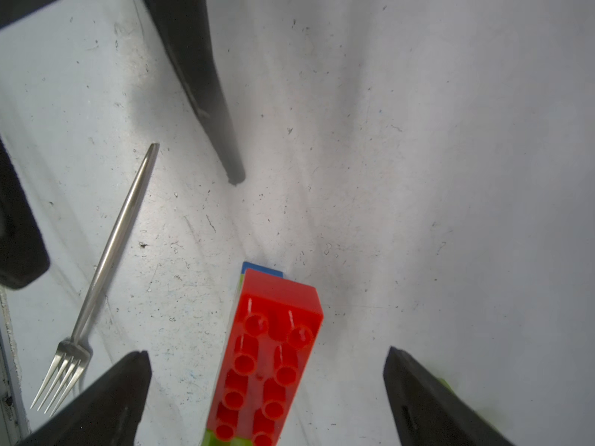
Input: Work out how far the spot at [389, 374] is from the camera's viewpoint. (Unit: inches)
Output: roughly 4.0 inches
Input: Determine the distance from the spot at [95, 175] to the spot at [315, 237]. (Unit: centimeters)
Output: roughly 16.1 centimeters
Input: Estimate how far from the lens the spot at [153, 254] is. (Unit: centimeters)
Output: roughly 17.6 centimeters
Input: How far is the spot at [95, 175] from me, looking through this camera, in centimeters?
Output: roughly 15.6 centimeters
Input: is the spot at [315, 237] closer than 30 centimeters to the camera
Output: yep
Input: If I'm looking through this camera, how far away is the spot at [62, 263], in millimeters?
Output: roughly 168 millimeters
